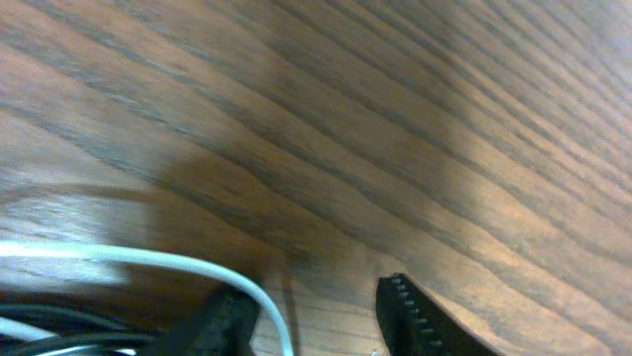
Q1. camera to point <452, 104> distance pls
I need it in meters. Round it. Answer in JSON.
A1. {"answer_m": 0.11}

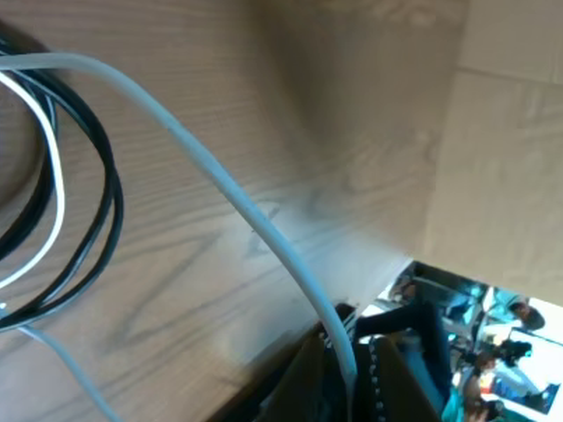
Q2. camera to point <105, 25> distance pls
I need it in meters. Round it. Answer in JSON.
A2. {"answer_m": 0.25}

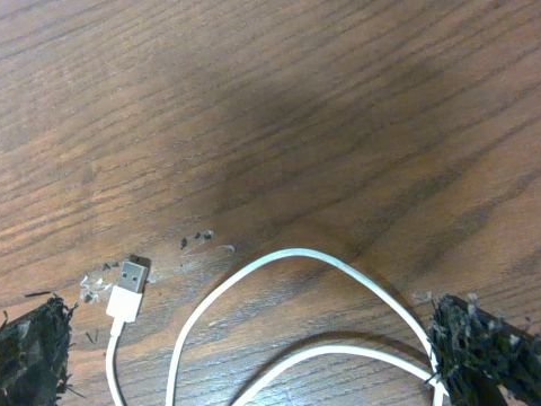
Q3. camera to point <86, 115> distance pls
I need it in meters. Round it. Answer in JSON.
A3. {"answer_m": 0.19}

